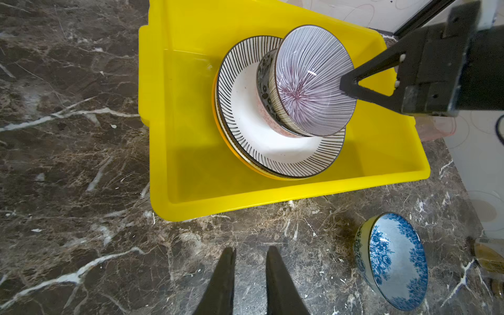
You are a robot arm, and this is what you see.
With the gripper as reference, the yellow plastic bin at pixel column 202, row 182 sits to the left.
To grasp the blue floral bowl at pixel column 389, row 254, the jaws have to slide right.
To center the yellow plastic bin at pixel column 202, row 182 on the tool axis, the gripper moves 6.2 cm left and 4.6 cm down.
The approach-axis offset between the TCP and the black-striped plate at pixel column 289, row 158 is 16.6 cm.
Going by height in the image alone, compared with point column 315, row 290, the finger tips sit higher.
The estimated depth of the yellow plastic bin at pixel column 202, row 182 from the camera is 23.6 cm.
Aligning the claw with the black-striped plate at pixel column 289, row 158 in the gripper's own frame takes 5.9 cm right and 2.8 cm down.
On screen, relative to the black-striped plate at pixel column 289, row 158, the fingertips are lower.
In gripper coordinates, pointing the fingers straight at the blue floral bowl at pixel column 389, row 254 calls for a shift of 23.7 cm right and 18.3 cm down.
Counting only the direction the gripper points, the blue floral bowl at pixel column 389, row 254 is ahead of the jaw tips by 13.4 cm.
